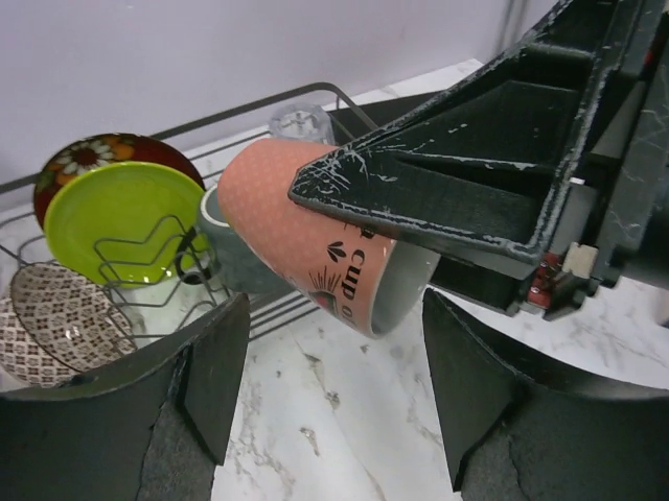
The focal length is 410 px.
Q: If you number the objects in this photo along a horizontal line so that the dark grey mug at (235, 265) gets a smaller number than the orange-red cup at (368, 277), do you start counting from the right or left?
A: Left.
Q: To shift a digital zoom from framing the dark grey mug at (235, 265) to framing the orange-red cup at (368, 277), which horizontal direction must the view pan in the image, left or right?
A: Right.
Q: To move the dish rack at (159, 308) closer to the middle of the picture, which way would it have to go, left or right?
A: Right.
